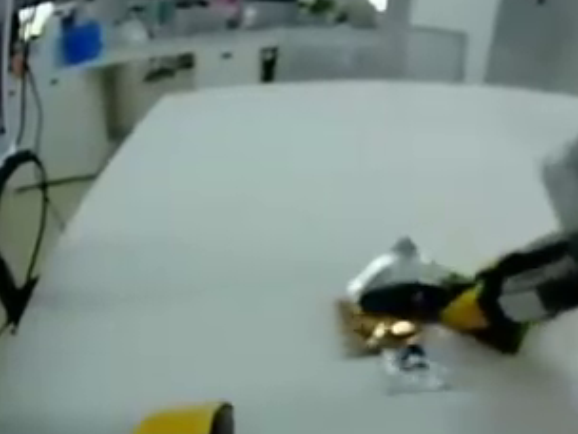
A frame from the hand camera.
1. Guess how far the point at column 506, row 282 is from the lens. (Unit: inches)
Approximately 9.8 inches.
2. distance from camera to the point at column 238, row 364 (inches)?
Approximately 11.4 inches.
3. The point at column 227, row 375 and the point at column 451, row 14: which is further from the camera?
The point at column 451, row 14.
4. how much further is the point at column 158, row 42 than the point at column 520, row 292 from the cam
(Unit: inches)
Approximately 99.7 inches.
